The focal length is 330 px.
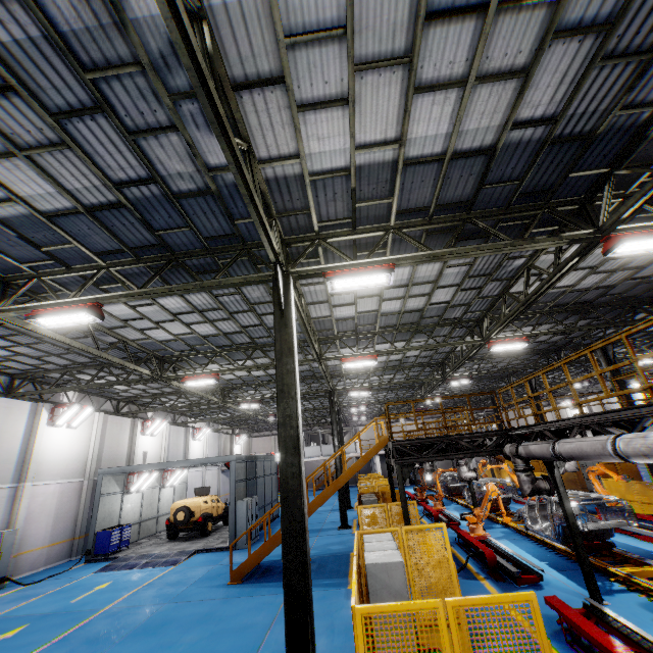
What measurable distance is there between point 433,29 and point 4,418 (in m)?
21.8

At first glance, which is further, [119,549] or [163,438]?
[163,438]

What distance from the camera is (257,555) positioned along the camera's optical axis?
11984 millimetres

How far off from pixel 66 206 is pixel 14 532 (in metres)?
16.6

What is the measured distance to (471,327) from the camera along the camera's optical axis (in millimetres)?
15961

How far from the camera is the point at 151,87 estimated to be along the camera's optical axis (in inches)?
192

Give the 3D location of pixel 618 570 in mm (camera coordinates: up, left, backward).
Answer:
(-6648, -7953, -8883)

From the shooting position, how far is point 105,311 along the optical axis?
1108cm

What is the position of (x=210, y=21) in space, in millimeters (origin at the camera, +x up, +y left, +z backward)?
(3957, 1505, -4242)

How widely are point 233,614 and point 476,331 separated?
1414 cm

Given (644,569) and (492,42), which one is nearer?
(492,42)

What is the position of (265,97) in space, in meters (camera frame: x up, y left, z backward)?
(3.63, 0.96, -5.18)

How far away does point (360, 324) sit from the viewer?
47.7 feet

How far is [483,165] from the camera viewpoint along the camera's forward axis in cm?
686

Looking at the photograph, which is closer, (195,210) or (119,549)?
(195,210)

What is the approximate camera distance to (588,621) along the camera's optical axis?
5977 millimetres

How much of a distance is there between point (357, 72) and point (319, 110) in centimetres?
80

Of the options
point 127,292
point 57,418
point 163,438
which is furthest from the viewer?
point 163,438

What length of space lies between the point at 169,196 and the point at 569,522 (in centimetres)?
1243

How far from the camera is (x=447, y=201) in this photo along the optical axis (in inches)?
305

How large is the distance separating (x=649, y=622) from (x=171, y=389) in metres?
23.1

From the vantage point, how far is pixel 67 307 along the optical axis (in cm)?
827

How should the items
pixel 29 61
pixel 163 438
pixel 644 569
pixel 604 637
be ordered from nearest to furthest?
pixel 29 61, pixel 604 637, pixel 644 569, pixel 163 438
